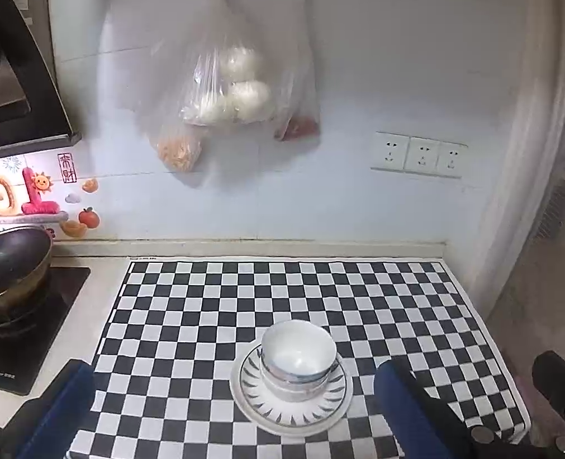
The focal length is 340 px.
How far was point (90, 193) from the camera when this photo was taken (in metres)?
0.837

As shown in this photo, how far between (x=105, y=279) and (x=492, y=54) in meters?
1.211

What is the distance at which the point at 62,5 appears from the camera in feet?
1.827

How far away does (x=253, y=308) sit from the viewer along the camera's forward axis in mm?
791

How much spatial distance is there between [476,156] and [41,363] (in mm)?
1222

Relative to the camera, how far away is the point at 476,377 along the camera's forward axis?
645 mm

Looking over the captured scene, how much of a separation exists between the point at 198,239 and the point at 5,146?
59.8cm

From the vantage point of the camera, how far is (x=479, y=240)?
2.968 feet

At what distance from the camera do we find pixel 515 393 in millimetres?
597

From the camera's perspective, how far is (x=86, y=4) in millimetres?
570

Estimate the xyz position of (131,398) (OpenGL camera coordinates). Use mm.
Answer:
(-280, -319, -547)

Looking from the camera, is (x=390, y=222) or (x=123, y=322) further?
(x=390, y=222)

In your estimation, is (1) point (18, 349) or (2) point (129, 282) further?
(2) point (129, 282)

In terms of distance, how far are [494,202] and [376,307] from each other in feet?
1.506

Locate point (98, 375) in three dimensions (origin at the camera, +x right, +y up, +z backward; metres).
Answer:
(-0.370, -0.294, -0.577)

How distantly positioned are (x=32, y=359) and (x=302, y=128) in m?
0.805

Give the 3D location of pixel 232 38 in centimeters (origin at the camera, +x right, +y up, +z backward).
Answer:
(-8.6, 38.0, -60.0)

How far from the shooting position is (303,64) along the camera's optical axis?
0.664m

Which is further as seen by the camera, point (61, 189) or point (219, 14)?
point (61, 189)

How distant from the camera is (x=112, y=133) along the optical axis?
75.7cm

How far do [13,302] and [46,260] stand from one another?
0.416 ft
